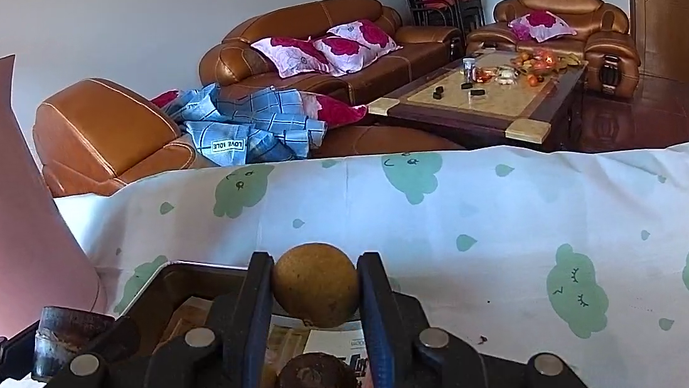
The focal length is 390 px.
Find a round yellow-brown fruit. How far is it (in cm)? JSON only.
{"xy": [315, 284], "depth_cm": 10.4}
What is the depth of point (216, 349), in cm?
7.6
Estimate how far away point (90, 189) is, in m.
1.167
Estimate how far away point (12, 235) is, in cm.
20.4
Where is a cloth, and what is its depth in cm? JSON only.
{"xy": [527, 221], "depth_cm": 23.6}
